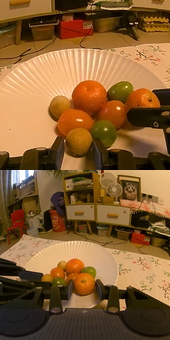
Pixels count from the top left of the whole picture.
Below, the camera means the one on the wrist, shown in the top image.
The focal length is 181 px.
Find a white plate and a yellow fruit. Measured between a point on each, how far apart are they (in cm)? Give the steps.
White plate: pixel (25, 89), depth: about 21.6 cm
Yellow fruit: pixel (79, 141), depth: about 15.9 cm
Offset across the image: about 8.2 cm
Depth offset = 21.6 - 15.9 = 5.7 cm
Total distance = sqrt(offset across the image^2 + depth offset^2) = sqrt(8.2^2 + 5.7^2) = 10.0 cm
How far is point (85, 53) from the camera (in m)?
0.26
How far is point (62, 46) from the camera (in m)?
1.03
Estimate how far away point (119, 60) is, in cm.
25.2
